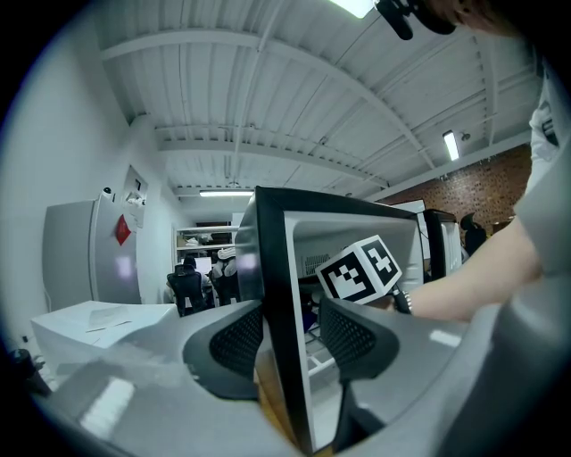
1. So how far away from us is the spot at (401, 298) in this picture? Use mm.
130mm
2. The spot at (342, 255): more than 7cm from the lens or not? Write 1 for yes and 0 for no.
1
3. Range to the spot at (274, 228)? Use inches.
4.1in
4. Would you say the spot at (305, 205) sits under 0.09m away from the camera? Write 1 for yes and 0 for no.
0
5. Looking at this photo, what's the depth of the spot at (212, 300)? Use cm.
207.9cm
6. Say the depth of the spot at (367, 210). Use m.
0.164m
